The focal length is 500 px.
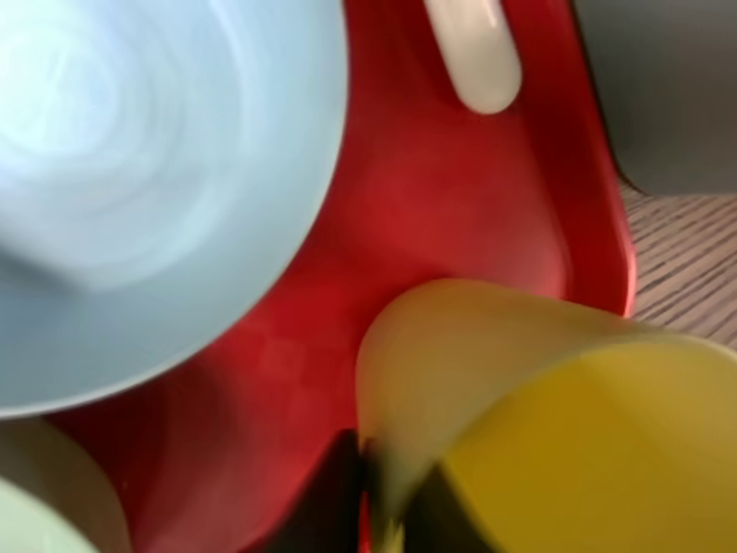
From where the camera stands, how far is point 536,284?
16.6cm

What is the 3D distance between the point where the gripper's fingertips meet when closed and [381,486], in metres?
0.01

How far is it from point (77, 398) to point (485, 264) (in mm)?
116

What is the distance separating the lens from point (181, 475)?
145mm

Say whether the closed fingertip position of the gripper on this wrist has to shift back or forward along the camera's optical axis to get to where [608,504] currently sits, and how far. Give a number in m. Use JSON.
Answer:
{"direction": "forward", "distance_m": 0.023}

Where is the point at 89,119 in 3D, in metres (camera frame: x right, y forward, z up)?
(-0.066, 0.120, 0.037)

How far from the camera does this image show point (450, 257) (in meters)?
0.15

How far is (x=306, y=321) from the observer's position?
146mm

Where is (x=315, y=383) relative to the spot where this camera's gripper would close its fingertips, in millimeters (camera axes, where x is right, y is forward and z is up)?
(-18, 56, 2)

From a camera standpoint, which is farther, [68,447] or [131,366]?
[68,447]

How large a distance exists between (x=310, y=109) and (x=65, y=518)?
3.71 inches

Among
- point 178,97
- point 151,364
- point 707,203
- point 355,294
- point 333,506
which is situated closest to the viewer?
point 333,506

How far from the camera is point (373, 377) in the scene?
130 millimetres

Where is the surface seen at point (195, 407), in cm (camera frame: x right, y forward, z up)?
(-4.9, 14.2, -3.7)

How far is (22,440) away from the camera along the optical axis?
0.11 metres

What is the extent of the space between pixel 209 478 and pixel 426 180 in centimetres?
10.9

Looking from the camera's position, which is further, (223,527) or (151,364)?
(223,527)

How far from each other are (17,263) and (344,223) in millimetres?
82

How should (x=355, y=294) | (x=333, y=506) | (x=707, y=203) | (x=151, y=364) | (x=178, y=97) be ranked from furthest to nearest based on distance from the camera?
(x=707, y=203)
(x=355, y=294)
(x=178, y=97)
(x=151, y=364)
(x=333, y=506)

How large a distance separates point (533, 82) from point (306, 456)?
13.2 centimetres

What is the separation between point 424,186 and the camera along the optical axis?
14.8cm

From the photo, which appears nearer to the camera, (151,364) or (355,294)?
(151,364)

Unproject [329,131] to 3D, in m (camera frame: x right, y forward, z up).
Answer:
(-0.007, 0.095, 0.028)

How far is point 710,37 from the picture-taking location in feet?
0.41

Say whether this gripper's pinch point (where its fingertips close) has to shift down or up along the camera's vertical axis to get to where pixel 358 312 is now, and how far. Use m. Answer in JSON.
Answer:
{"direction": "up", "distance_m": 0.023}

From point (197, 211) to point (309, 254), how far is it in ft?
0.10

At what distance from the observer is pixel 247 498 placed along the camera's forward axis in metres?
0.15
